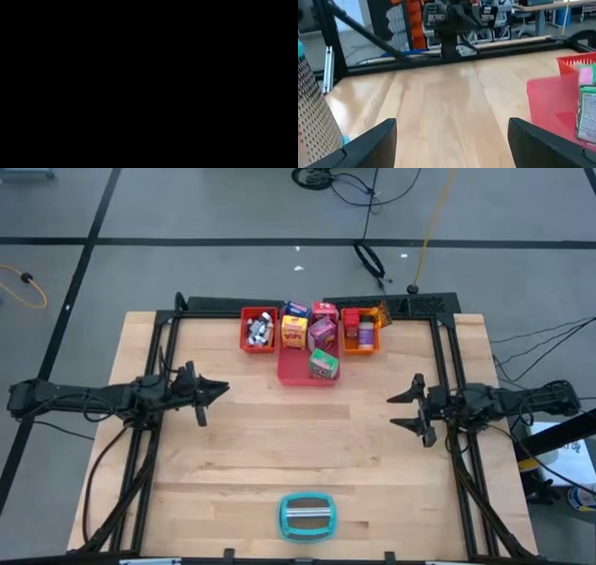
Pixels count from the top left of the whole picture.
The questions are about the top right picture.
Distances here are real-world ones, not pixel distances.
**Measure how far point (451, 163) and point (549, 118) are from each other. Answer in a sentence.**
A straight line from point (451, 163) to point (549, 118) would be 14.9 centimeters long.

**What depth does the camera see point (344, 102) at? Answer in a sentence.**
The distance between the lens and point (344, 102) is 58.7 centimeters.

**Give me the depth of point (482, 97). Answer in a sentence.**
The distance from the camera to point (482, 97) is 53.1 centimeters.

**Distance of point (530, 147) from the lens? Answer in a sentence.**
The distance from the camera to point (530, 147) is 8.8 centimeters.

